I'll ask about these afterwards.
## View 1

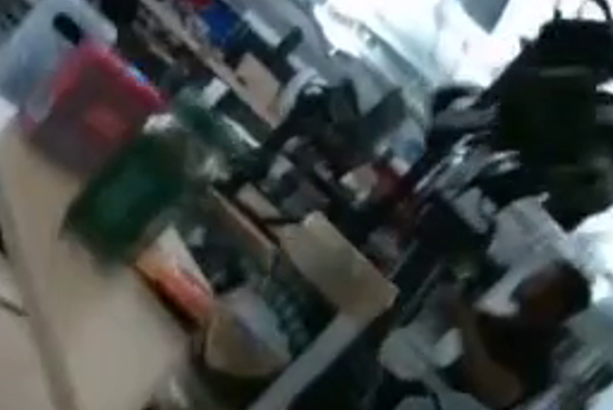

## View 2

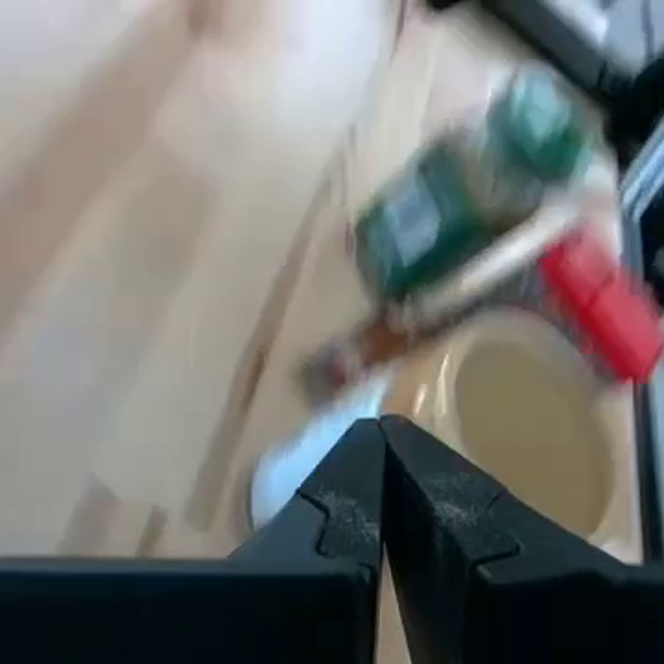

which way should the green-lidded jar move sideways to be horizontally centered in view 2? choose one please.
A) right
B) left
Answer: B
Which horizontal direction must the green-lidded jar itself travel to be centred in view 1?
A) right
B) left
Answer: A
